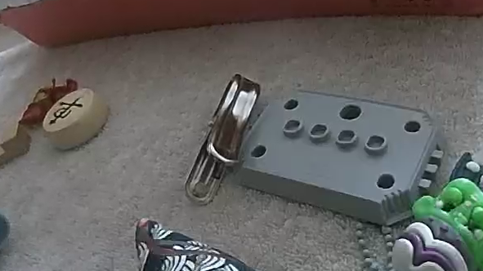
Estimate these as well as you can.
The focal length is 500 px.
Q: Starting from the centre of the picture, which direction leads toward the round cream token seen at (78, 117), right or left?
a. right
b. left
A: b
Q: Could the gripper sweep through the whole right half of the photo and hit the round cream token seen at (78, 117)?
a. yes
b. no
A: b
